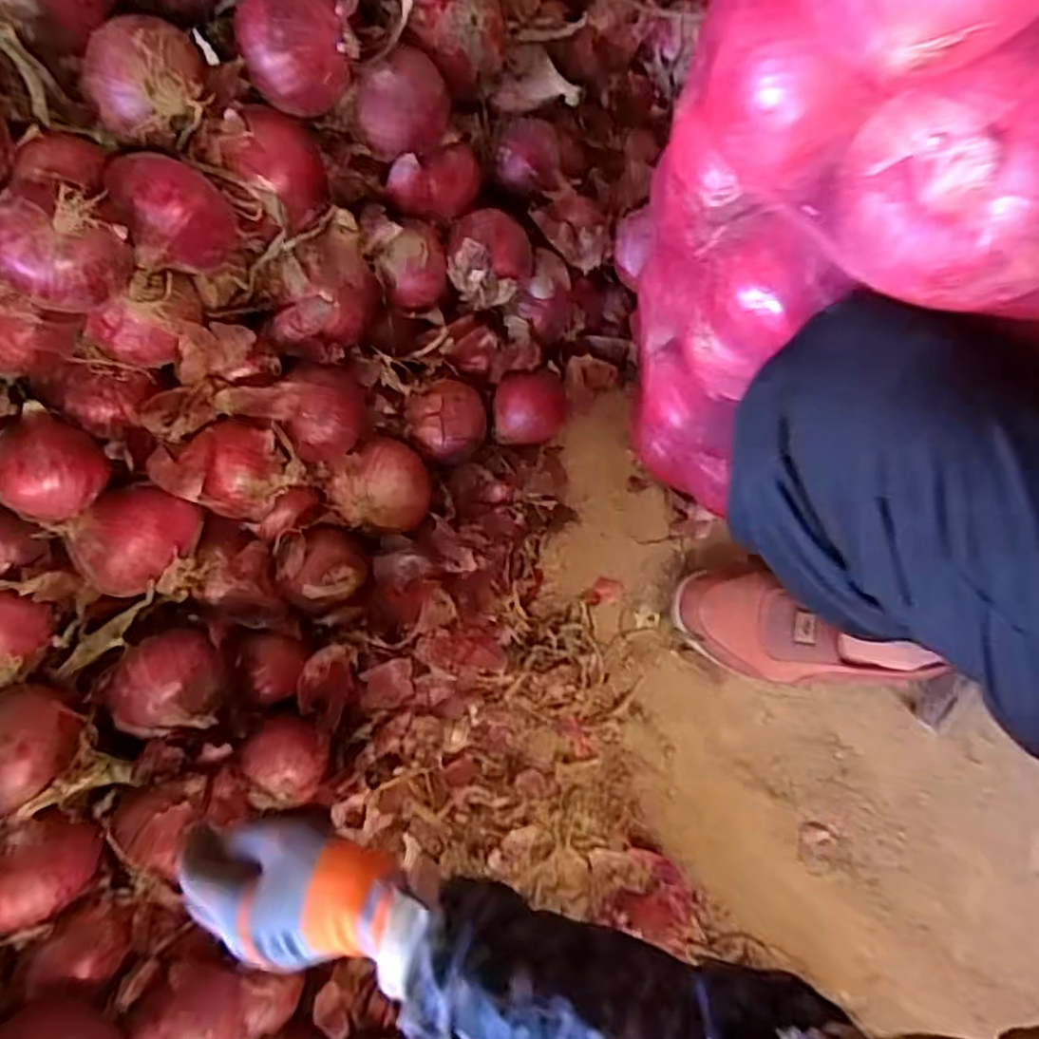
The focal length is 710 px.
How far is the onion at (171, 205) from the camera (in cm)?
48.0
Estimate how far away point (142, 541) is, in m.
0.511
